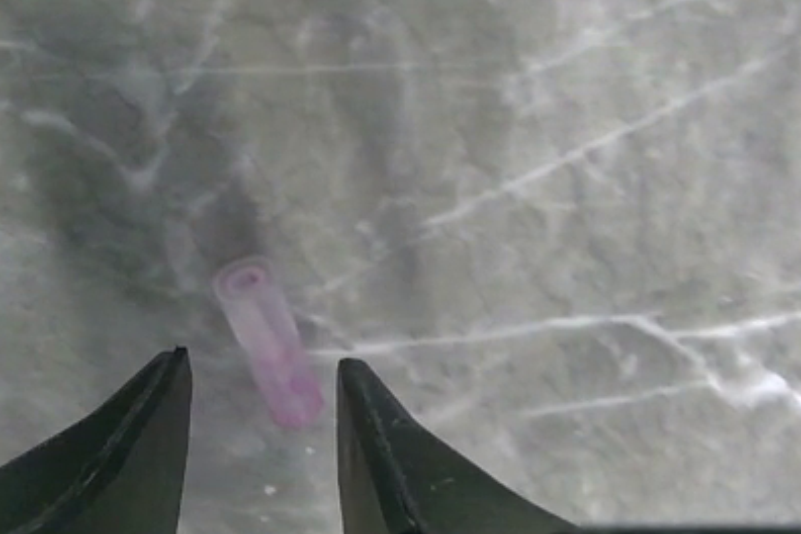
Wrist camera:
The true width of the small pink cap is 1.1 cm.
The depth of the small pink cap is 16.0 cm.
